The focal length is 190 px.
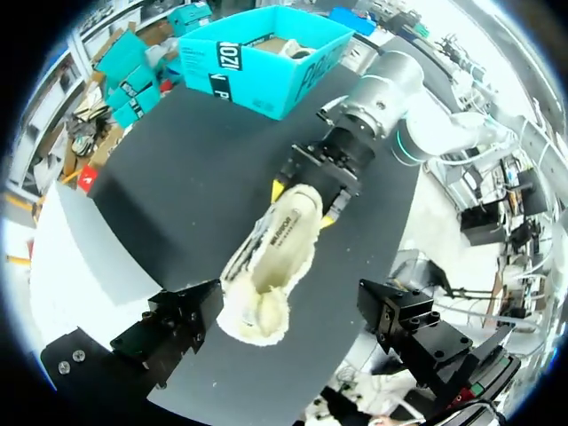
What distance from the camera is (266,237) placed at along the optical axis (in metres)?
0.23

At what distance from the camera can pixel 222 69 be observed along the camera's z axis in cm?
25.8

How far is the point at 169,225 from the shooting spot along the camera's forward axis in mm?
278

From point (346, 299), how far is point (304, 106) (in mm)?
433

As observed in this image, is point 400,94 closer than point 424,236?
Yes

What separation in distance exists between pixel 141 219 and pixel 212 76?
31.5 centimetres

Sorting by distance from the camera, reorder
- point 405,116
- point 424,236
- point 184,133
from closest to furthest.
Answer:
point 405,116 → point 184,133 → point 424,236

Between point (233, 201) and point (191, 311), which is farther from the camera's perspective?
point (233, 201)

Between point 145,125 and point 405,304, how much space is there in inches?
20.09

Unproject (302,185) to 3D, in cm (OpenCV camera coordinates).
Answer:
(2.1, -5.0, 29.1)

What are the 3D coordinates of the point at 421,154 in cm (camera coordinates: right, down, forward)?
(25.9, -12.4, 28.7)

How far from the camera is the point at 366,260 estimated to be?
0.35 m

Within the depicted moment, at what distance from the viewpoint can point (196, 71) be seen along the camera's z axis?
0.27m

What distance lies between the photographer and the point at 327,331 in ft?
0.99

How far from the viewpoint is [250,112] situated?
354 millimetres

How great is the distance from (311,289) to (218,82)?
44.7 cm

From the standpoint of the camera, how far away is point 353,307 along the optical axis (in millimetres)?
322

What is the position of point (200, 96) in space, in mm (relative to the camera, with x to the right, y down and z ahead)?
(-209, -286, 338)

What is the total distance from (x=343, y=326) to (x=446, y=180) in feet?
6.21

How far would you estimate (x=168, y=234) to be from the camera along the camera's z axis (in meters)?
0.28

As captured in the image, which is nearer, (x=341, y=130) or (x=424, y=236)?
(x=341, y=130)

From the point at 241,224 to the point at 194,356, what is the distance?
0.870ft

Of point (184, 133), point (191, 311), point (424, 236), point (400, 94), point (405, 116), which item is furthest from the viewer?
point (424, 236)
